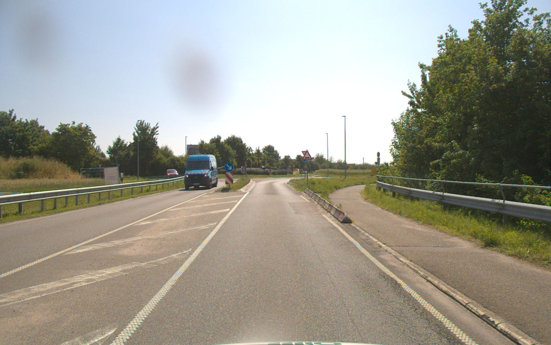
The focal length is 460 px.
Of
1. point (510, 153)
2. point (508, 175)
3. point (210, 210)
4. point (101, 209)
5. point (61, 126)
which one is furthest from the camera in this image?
point (61, 126)

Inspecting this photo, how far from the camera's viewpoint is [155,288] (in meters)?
5.83

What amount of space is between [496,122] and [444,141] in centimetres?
345

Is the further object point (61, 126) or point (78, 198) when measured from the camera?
point (61, 126)

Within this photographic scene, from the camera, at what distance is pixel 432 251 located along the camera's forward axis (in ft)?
27.9

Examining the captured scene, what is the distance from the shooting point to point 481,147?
1461 cm

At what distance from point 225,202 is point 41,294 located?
14.4 metres

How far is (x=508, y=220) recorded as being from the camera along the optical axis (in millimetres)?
11022

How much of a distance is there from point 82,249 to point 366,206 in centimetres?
1305

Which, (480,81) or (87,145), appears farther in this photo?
(87,145)

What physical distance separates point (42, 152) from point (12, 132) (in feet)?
17.1

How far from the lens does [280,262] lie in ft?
25.3

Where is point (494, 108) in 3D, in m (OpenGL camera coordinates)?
(7.74, 2.10, -16.73)

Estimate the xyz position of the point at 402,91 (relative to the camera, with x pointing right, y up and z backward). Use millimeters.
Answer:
(6596, 4004, -24995)

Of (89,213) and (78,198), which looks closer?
(89,213)

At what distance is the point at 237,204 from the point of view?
1914 centimetres

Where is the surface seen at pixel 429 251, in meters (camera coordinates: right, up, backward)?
(2.76, -1.44, -8.56)

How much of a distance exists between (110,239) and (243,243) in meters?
2.86

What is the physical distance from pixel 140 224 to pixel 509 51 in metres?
12.5

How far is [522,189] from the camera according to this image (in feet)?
37.3

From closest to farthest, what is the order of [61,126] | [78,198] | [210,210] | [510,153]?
[510,153]
[210,210]
[78,198]
[61,126]

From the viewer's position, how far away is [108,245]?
9309 mm

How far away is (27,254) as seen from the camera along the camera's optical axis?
8.33 metres
